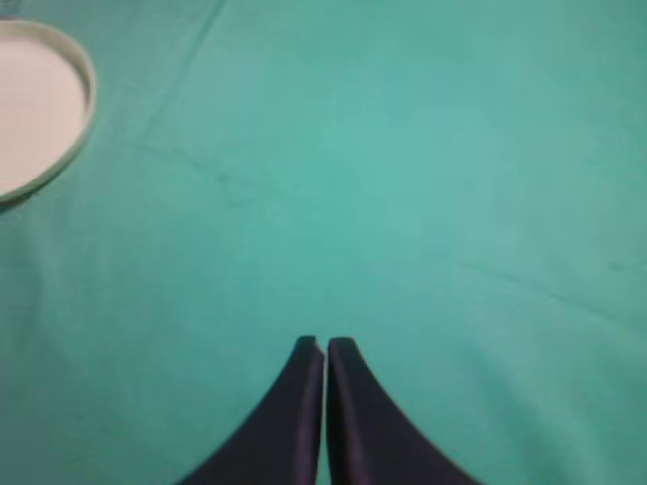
From where this photo was taken, how far away is the surface at column 486, row 351? Answer: approximately 34.1 centimeters
The plate seen at column 40, row 106 or the surface at column 608, row 464: which one is farther away from the camera? Answer: the plate seen at column 40, row 106
What depth would a depth sensor at the camera report for the surface at column 472, row 316? Answer: approximately 35.2 centimeters
I need to know: is the surface at column 381, row 306 over 24 centimeters from the camera? Answer yes or no. Answer: yes
which of the surface at column 532, row 80 and the surface at column 425, row 456 does the camera see from farther away Answer: the surface at column 532, row 80
What is the distance between the surface at column 495, row 244 and the plate seen at column 40, row 106, measured point to point? Answer: approximately 39.6 centimeters
From the camera, how far is the surface at column 495, row 244? Answer: approximately 37.4 centimeters
